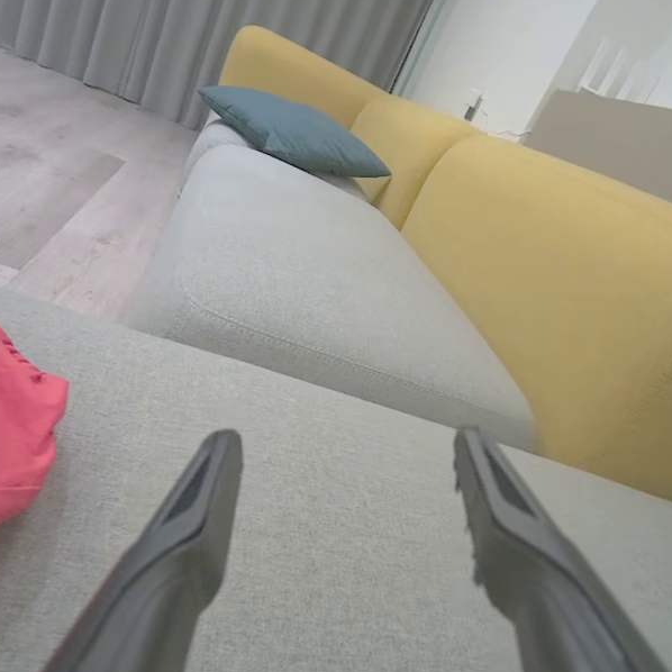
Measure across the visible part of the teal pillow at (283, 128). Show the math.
Actual span ~ 65.0 cm
Edges: (199, 92), (391, 174)
Span in pixels = sqrt((391 - 199)**2 + (174 - 92)**2) = 209 px
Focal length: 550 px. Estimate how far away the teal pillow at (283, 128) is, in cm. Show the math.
Depth = focal length * actual span / span in pixels = 550 * 65.0 / 209 = 171.1 cm
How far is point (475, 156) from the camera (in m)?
1.391
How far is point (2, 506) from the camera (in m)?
0.201
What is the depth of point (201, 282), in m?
0.650
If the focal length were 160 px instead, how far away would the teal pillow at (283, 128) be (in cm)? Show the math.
Depth = focal length * actual span / span in pixels = 160 * 65.0 / 209 = 49.8 cm
